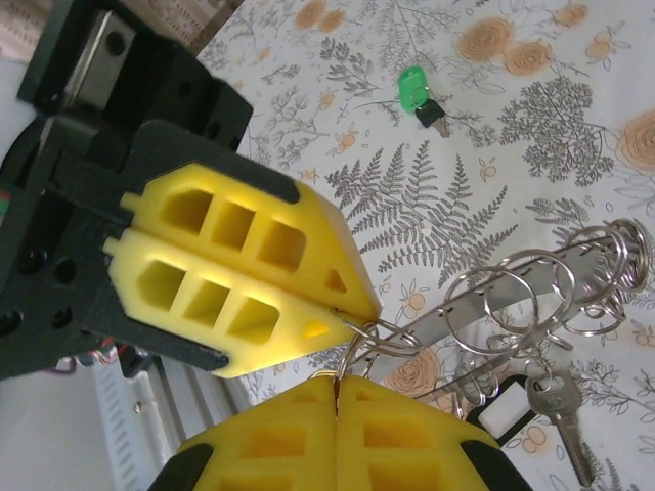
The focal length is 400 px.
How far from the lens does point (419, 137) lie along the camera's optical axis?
12.03 inches

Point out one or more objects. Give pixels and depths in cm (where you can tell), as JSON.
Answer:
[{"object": "green key", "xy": [412, 87], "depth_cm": 31.6}, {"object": "keyring", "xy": [512, 295]}]

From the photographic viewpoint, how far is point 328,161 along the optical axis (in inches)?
13.66

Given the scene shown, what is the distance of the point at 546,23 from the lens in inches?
11.14

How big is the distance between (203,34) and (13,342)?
620mm

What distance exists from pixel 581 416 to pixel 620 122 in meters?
0.169

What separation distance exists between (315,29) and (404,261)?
0.953ft

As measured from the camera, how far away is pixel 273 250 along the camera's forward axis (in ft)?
0.318

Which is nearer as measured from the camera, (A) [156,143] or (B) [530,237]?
(A) [156,143]

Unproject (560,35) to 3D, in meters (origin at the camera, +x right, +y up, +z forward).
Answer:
(0.160, 0.146, 0.274)

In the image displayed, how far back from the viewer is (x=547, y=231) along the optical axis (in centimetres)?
23.5

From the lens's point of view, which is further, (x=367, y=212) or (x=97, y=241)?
(x=367, y=212)

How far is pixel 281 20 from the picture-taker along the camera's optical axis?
46.2 centimetres

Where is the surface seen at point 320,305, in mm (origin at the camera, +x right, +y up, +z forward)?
(-2, -14, 95)

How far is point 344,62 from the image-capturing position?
0.380 meters

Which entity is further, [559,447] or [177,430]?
[177,430]

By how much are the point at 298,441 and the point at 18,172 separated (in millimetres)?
98

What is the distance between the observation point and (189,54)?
0.120 meters
